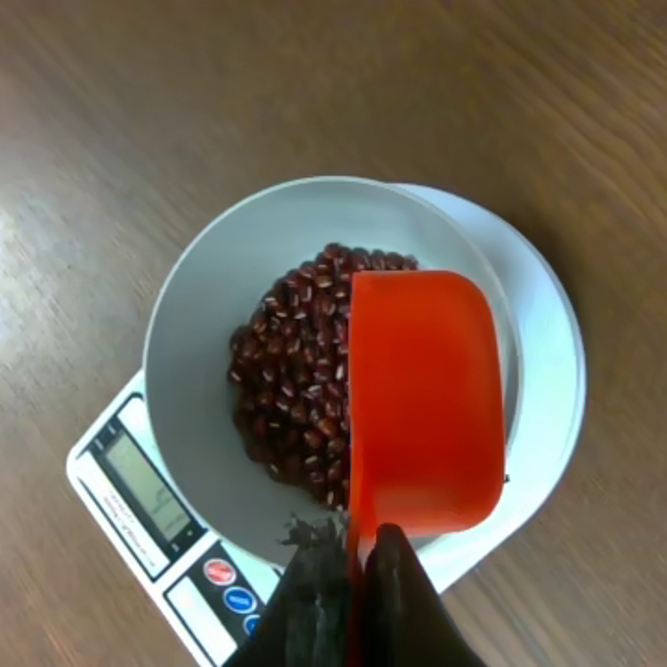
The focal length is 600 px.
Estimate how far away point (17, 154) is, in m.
0.32
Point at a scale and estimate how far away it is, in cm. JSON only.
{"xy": [208, 582], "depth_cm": 26.0}
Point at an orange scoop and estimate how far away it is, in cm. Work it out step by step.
Position in the image: (427, 373)
Opposite edges: (424, 271), (427, 534)
Span in the image = √((427 − 424)² + (534 − 271)²) = 263 px
Real span ≈ 5.1 cm
Distance from the camera = focal length × real span / span in the image = 600 × 5.1 / 263 = 11.6 cm
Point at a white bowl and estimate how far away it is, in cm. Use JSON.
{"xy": [306, 213], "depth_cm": 20.4}
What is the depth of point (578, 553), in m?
0.24
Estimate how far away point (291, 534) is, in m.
0.19
